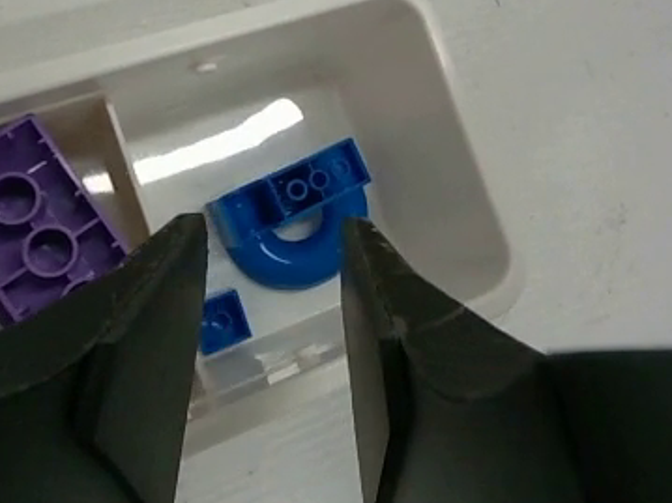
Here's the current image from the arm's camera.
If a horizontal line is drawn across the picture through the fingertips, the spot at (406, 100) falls above it.
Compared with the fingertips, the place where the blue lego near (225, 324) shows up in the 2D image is lower.
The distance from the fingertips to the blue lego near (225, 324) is 8.2 centimetres.
